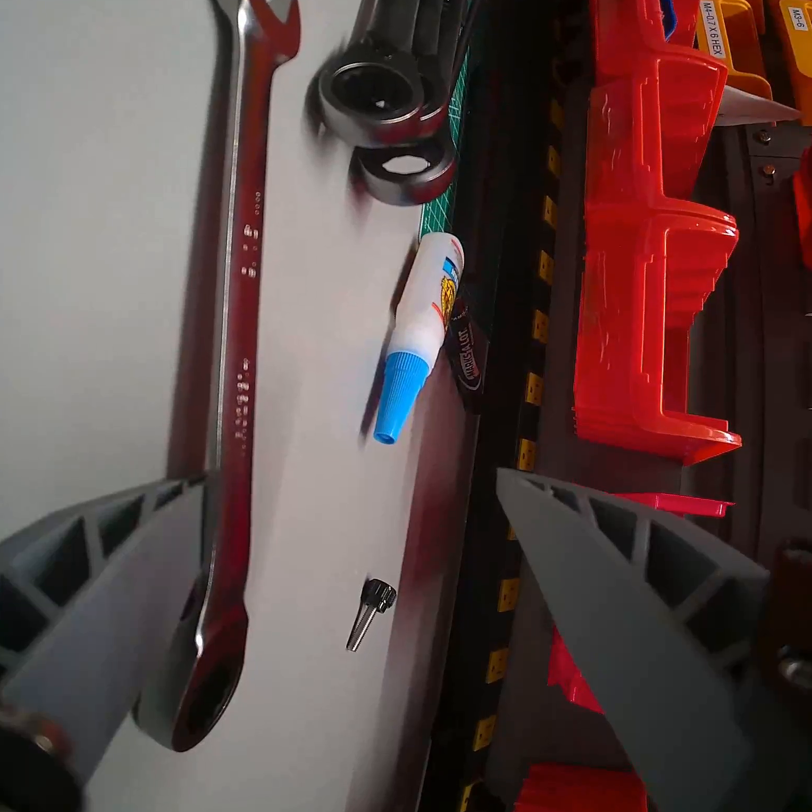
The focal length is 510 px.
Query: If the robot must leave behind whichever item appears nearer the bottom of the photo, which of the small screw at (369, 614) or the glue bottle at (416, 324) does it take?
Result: the glue bottle
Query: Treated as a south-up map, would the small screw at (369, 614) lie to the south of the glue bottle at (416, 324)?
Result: no
